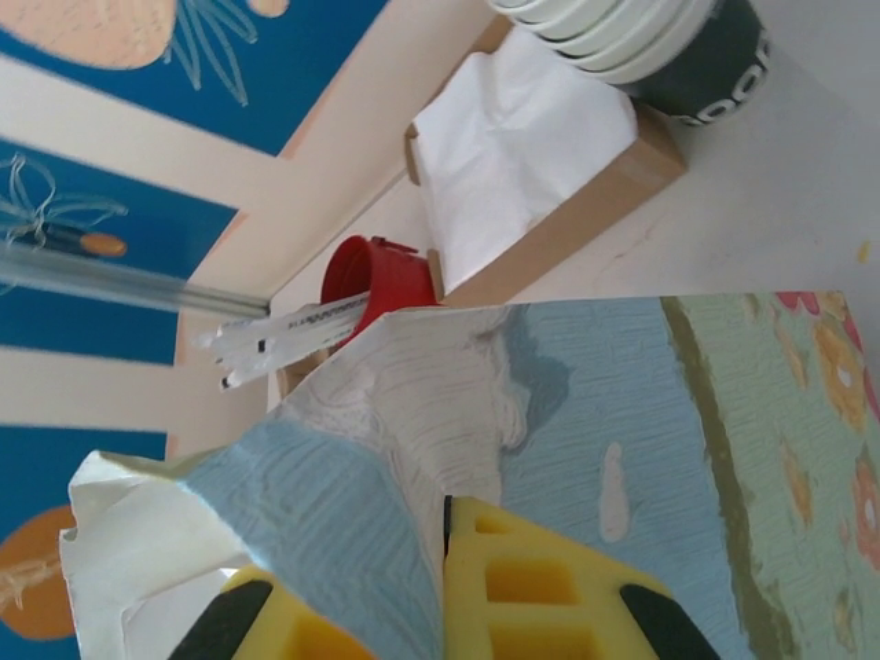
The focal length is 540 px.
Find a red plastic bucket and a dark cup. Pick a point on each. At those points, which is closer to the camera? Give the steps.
Red plastic bucket: pixel (380, 267), depth ≈ 44.1 cm
Dark cup: pixel (717, 74), depth ≈ 29.6 cm
Compare the depths: 29.6 < 44.1
Closer to the camera: dark cup
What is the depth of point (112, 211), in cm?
71.4
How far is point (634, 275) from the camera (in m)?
0.377
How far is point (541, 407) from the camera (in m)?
0.121
